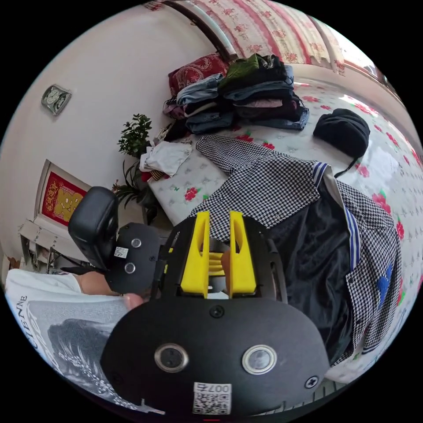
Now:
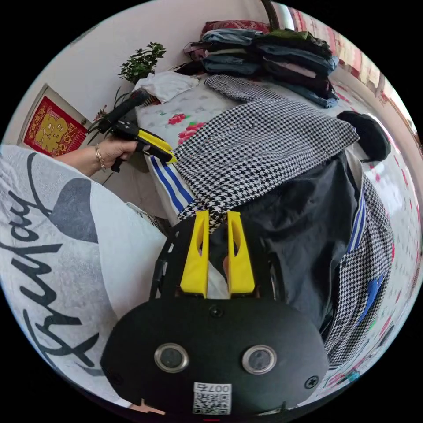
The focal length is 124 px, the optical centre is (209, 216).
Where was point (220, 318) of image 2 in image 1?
on the gripper
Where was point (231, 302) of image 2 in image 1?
on the gripper
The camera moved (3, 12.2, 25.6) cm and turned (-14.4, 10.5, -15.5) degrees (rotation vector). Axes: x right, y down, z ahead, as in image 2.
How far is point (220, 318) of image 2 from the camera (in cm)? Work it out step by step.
Match in image 1: it moves with the camera, so can't triangulate
Depth ≈ 4.2 cm
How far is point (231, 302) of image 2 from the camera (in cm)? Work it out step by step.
Match in image 1: it moves with the camera, so can't triangulate
Depth ≈ 4.8 cm
